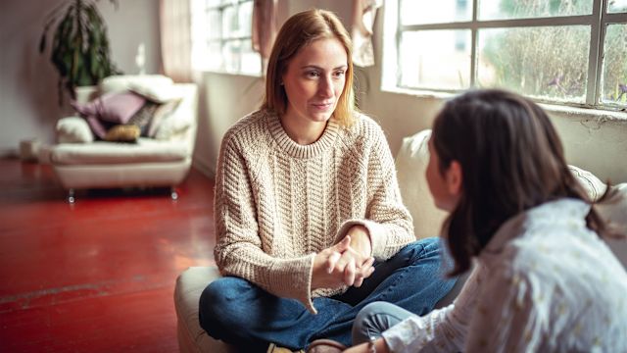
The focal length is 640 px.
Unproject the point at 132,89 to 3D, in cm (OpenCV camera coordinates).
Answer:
(-148, -71, 526)

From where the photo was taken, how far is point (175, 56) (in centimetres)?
633

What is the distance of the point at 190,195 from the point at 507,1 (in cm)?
312

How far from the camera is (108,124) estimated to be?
506cm

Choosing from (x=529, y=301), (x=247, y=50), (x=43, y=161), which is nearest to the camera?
(x=529, y=301)

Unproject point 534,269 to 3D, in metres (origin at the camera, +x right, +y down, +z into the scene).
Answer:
(0.30, 0.12, 0.86)

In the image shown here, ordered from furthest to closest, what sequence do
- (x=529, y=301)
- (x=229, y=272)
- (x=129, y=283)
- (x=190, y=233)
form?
1. (x=190, y=233)
2. (x=129, y=283)
3. (x=229, y=272)
4. (x=529, y=301)

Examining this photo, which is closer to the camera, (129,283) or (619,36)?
(619,36)

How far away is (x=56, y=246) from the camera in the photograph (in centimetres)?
357

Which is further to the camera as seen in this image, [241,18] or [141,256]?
[241,18]

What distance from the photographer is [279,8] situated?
3.87 m

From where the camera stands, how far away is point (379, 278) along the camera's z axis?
175cm

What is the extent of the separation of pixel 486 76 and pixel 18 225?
119 inches

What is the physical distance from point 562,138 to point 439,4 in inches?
38.0

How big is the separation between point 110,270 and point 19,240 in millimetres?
841

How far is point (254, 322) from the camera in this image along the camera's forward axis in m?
1.57

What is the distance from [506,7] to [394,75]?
25.9 inches

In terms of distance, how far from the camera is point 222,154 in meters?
1.79

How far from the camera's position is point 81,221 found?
4.13 metres

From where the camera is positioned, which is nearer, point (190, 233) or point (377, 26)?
point (377, 26)

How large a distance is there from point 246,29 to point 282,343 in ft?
12.5

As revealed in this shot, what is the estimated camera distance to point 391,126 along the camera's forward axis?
2.81m

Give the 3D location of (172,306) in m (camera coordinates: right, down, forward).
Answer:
(-0.60, 0.56, 2.75)
